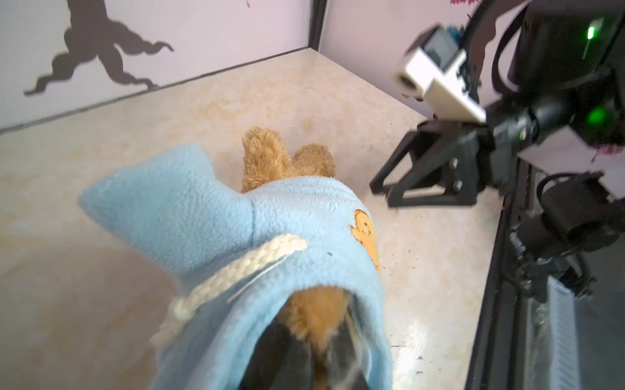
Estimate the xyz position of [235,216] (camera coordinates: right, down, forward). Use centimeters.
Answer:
(-2.8, 0.7, 8.2)

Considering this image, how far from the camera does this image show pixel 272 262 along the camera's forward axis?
0.077m

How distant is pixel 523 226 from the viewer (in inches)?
15.63

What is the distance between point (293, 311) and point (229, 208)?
0.040 m

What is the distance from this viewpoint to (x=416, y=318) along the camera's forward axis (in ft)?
1.010

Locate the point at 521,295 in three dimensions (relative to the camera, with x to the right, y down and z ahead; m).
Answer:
(0.336, 0.151, 0.353)

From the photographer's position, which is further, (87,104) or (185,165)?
(87,104)

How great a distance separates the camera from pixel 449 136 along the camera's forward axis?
19.7 cm

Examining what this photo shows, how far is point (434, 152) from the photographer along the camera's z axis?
0.196 meters

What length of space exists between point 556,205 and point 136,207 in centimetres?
50.5

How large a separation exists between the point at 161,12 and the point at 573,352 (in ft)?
2.937

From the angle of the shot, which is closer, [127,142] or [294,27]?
[127,142]

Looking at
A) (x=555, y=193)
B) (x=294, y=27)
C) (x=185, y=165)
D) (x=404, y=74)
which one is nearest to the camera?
(x=185, y=165)

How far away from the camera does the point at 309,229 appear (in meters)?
0.091

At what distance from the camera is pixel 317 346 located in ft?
0.221

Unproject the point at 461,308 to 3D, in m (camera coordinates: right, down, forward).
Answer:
(0.221, 0.156, 0.328)

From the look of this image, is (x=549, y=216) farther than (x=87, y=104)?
No

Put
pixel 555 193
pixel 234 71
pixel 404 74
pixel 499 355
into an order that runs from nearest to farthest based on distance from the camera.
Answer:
pixel 404 74
pixel 499 355
pixel 555 193
pixel 234 71

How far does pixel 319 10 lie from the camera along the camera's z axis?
2.364 ft

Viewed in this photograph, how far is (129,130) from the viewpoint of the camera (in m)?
0.394

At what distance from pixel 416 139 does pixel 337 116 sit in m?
0.339

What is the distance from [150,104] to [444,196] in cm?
53.9

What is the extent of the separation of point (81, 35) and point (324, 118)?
1.534ft
